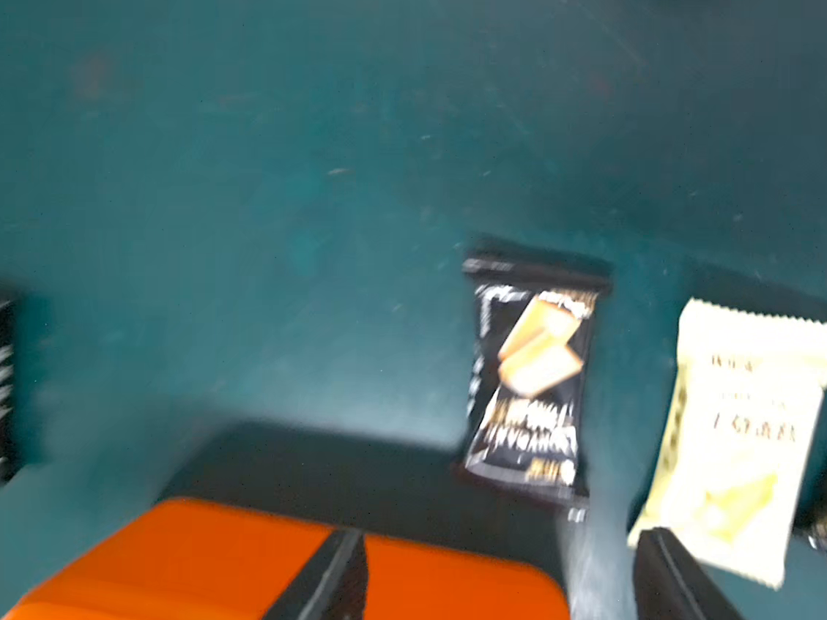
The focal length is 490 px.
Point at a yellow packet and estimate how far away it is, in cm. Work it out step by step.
Pixel: (745, 432)
Endpoints: (669, 407), (812, 447)
Size in pixels = √((812 − 669)² + (447 − 407)²) = 148 px
Physical size ≈ 5.1 cm
Distance from the camera = focal length × physical size / size in pixels = 490 × 5.1 / 148 = 16.9 cm
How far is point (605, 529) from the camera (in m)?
0.197
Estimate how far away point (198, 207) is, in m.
0.205
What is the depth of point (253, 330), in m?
0.206
